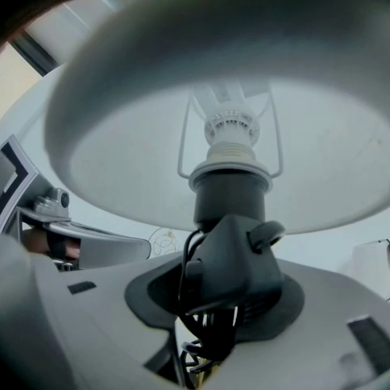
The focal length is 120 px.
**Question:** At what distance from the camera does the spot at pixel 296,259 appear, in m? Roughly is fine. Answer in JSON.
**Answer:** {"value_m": 0.37}

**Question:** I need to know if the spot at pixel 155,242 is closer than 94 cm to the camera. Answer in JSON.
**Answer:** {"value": true}

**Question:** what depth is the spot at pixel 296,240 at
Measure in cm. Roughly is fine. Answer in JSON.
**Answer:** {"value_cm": 40}

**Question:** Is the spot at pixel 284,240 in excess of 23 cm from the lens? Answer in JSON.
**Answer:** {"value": true}

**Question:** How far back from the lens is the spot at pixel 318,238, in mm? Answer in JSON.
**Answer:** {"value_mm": 345}

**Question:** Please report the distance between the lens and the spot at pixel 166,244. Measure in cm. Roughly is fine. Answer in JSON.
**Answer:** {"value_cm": 54}

